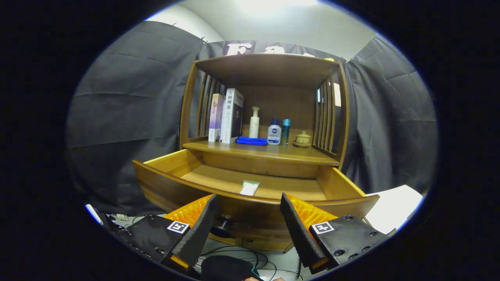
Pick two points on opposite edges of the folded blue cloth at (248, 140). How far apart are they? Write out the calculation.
True size ≈ 13.5 cm
Edges: (236, 139), (267, 142)
Apparent size = sqrt((267 - 236)^2 + (142 - 139)^2) = 31 px
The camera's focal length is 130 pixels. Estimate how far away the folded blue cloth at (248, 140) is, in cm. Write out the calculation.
Depth = focal length * true size / apparent size = 130 * 13.5 / 31 = 56.6 cm
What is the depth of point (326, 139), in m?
0.452
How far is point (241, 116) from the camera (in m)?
0.637
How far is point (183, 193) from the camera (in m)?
0.186
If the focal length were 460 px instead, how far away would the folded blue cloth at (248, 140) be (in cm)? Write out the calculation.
Depth = focal length * true size / apparent size = 460 * 13.5 / 31 = 200.3 cm
